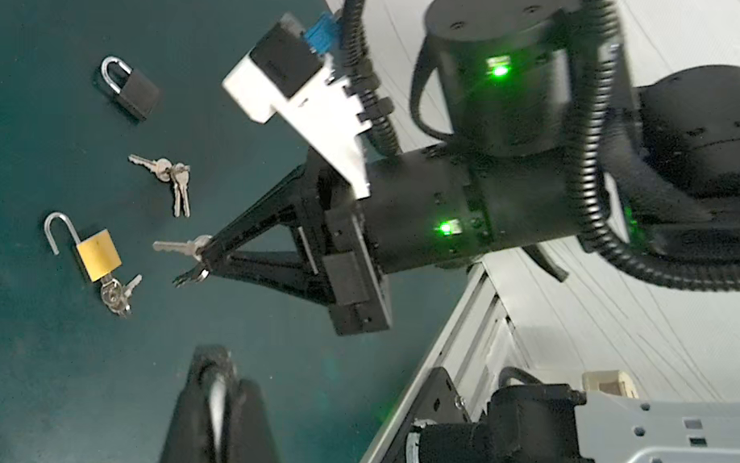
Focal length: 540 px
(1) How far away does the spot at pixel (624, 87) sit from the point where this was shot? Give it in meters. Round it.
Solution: 0.24 meters
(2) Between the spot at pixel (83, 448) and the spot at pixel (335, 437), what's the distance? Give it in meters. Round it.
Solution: 0.22 meters
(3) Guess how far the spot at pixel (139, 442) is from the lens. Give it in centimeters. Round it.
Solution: 33 centimeters
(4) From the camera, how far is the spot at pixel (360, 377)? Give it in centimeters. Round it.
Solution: 53 centimeters
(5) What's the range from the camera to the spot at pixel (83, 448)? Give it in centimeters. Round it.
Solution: 30 centimeters
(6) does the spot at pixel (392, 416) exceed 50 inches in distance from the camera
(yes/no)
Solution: no
